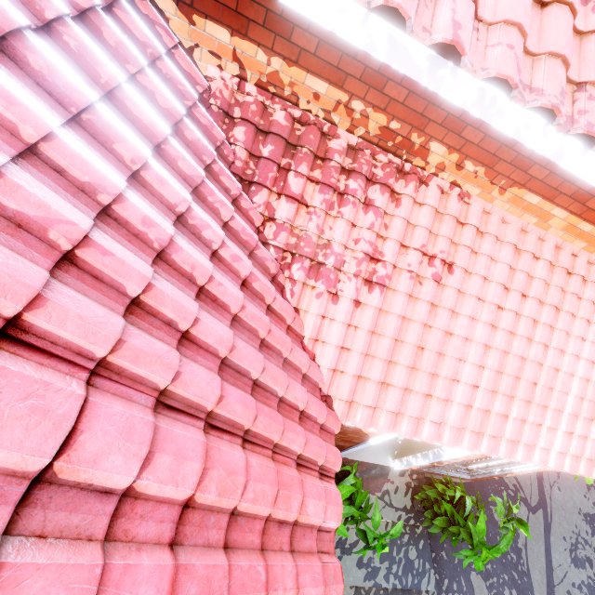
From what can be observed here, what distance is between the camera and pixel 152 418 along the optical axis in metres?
1.54

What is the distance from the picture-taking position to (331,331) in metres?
3.43

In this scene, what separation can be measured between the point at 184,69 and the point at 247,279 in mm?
2028

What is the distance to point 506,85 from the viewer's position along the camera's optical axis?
2.46 meters

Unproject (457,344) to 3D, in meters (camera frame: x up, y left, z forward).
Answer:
(-0.61, -2.08, 3.85)

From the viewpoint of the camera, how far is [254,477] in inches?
80.9

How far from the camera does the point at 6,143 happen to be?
1.37m

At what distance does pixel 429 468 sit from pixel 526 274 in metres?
4.70

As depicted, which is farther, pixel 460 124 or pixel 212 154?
pixel 460 124

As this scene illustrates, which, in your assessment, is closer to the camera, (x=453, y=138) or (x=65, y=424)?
(x=65, y=424)

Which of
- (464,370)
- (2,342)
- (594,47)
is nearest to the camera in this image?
(2,342)

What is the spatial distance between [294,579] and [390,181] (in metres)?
3.78

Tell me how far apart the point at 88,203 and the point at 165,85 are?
1.52 meters

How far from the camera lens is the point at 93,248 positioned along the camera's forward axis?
1520mm

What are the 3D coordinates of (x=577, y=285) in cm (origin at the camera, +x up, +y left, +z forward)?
(17, -404, 429)

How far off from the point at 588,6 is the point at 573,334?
386 centimetres

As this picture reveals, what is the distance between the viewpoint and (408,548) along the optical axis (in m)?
6.02

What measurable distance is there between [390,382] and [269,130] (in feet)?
10.5

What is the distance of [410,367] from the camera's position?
3717 millimetres

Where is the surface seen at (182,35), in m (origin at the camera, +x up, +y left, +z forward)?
(2.45, 1.07, 2.78)

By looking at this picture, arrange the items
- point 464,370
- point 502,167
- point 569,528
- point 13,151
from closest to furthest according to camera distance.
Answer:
point 13,151 < point 502,167 < point 464,370 < point 569,528

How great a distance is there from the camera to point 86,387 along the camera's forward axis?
138 cm
